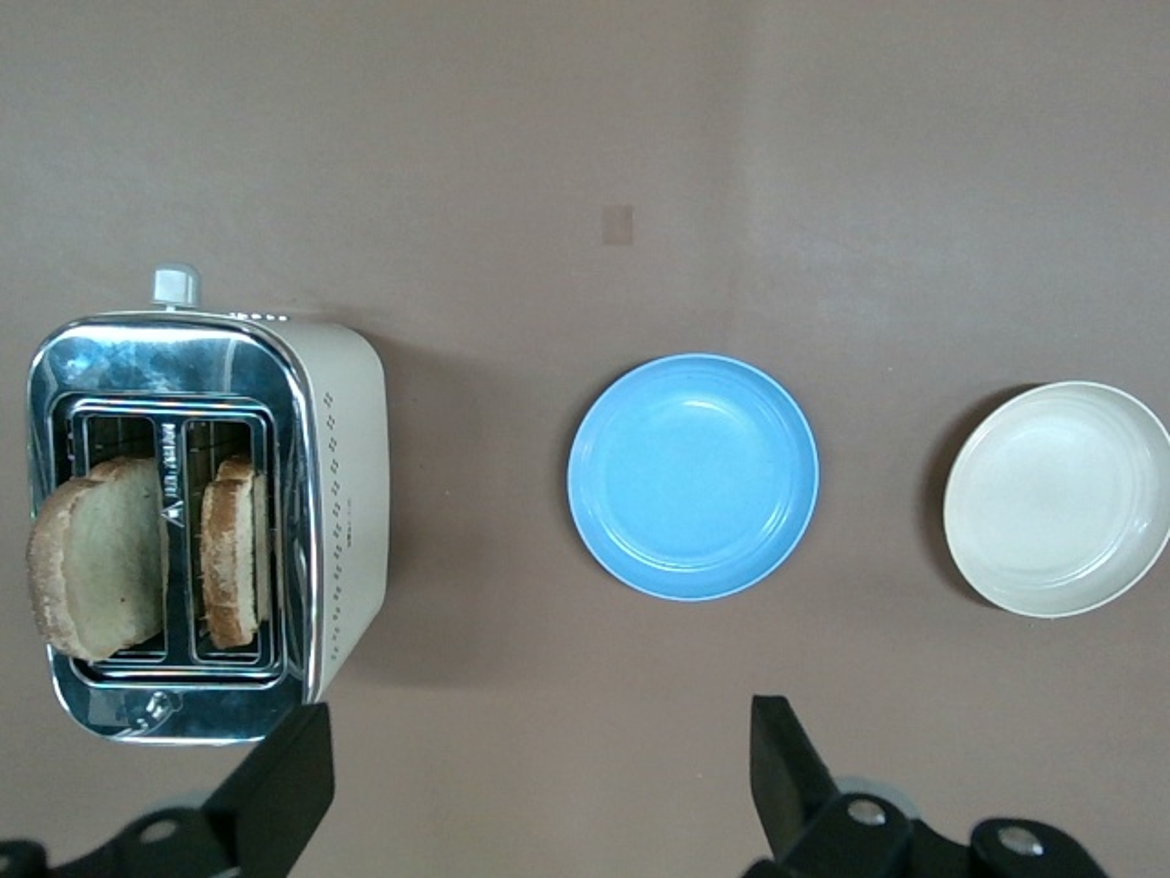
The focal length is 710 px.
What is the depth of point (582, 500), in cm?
56.0
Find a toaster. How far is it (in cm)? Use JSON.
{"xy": [180, 385], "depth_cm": 37.1}
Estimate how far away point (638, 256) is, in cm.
55.0
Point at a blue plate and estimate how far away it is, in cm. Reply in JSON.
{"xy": [691, 458], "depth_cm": 56.9}
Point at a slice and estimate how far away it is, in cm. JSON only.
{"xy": [99, 531], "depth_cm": 36.7}
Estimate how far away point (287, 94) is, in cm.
52.0
